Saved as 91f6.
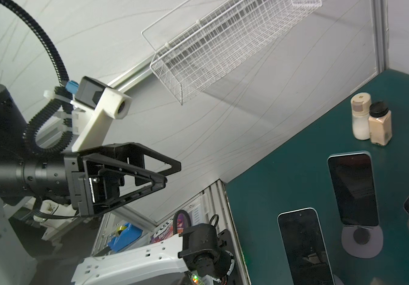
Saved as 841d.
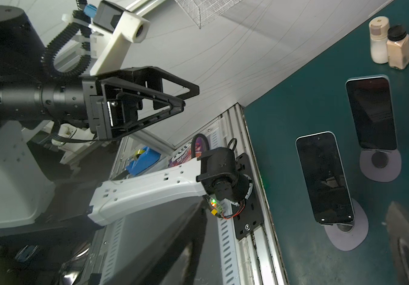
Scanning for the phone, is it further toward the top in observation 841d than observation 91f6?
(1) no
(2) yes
2
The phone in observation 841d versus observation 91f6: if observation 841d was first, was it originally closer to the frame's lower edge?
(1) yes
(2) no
2
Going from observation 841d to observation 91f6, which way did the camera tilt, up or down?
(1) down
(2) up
2
